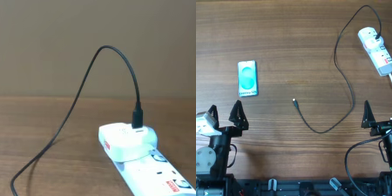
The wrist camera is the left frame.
* **nearest to cam (the surface at x=106, y=25|the charger at x=128, y=141):** charger at x=128, y=141
* **camera-to-socket at x=151, y=175 distance (metres):** 0.352
* **the surface at x=181, y=126 depth (from camera) (metres):** 0.513
* **distance camera to the surface at x=36, y=76 (metres):** 0.620
* **camera depth of the surface at x=85, y=12 (metres):** 0.562
* **the surface at x=87, y=102 camera depth (metres):** 0.603
* **the surface at x=192, y=7 depth value (metres):** 0.552
* **true distance the surface at x=181, y=126 to the socket at x=151, y=175 (metres):** 0.185
